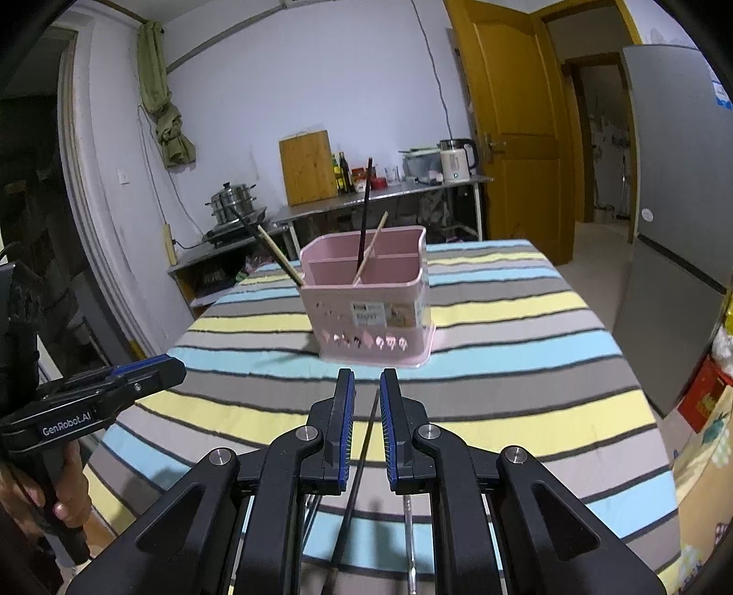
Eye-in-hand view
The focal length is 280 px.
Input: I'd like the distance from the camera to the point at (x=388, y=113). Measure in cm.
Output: 145.8 cm
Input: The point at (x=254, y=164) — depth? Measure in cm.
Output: 151.2 cm
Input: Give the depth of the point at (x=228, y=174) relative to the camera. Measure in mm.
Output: 1507 mm
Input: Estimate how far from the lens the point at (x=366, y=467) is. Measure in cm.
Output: 22.5 cm
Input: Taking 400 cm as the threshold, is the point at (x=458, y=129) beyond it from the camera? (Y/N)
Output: N
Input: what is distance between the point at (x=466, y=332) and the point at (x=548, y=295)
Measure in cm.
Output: 15.5 cm
